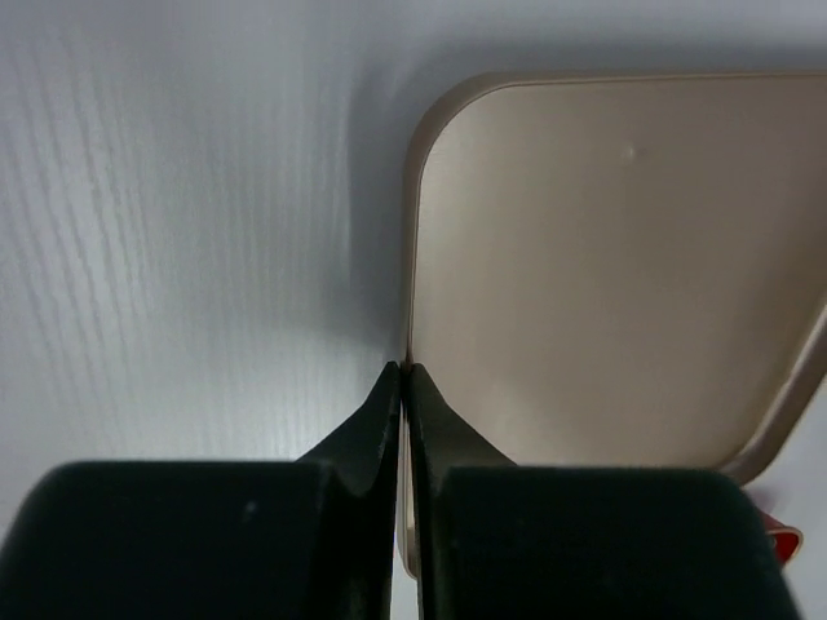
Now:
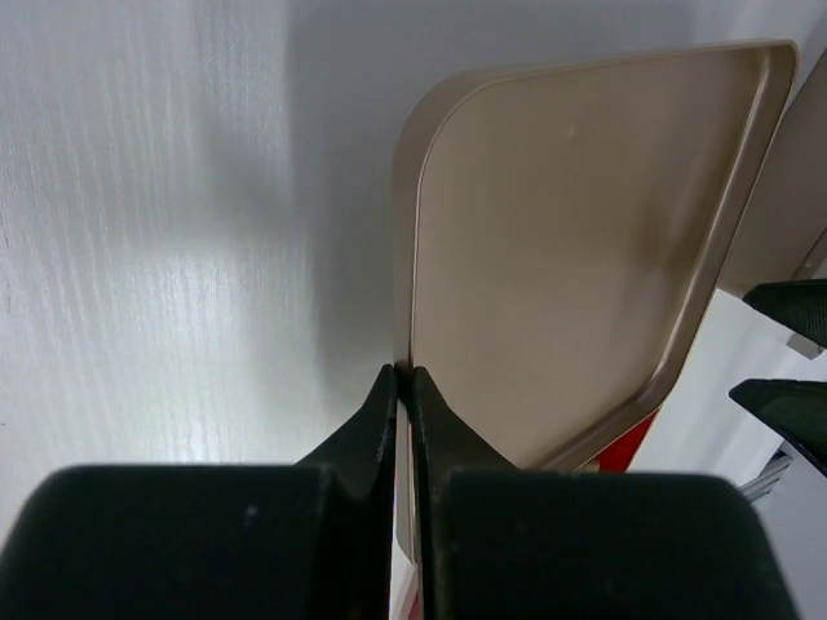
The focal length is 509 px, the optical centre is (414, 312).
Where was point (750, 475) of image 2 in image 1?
out of view
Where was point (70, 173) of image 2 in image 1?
[51, 273]
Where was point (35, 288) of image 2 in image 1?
[20, 384]
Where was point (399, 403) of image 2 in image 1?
on the gripper
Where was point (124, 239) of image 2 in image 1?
[113, 340]
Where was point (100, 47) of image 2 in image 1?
[77, 144]
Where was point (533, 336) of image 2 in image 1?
hidden
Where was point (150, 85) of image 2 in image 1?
[135, 183]
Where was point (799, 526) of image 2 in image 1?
out of view
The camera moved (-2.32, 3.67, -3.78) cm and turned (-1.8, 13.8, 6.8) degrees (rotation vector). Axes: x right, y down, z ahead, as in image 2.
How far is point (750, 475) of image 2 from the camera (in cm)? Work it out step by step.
In image 1: out of view, so can't triangulate
Estimated depth ≈ 73.2 cm
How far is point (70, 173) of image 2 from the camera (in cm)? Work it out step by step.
In image 1: (51, 273)
Lens distortion: small
Corrected for the turn = (51, 273) rotated by (1.8, -13.8, -6.8) degrees = (-182, 308)
Disparity in x = -182 - 70 = -252 px
Pixels from centre = -182 - 414 = -596 px
Depth = (focal length · move right - pixels from centre · move ahead) / disparity = (509 · (-2.32) - (-596) · (-3.78)) / (-252) = (-1180.88 - 2252.88) / (-252) = -3433.76 / (-252) = 13.6 cm
